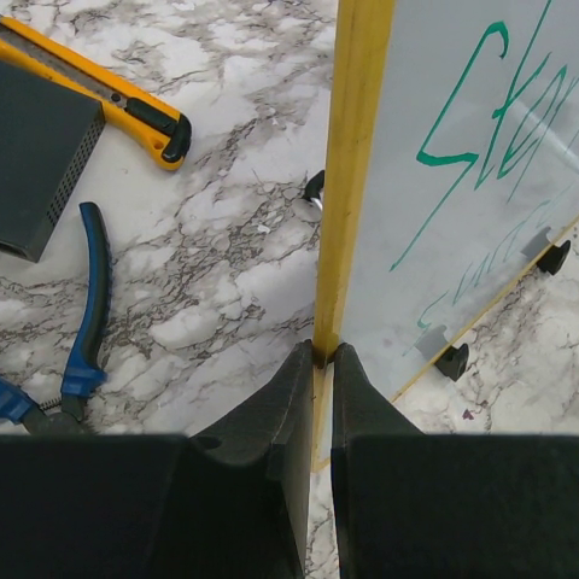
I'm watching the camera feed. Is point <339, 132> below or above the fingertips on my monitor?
above

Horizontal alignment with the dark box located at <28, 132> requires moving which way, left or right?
left

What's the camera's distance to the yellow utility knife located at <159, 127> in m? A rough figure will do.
0.29

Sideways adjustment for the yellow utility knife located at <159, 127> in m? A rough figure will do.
0.11 to the left

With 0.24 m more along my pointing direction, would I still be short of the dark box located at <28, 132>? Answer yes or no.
no

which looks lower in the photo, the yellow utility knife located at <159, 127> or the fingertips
the fingertips

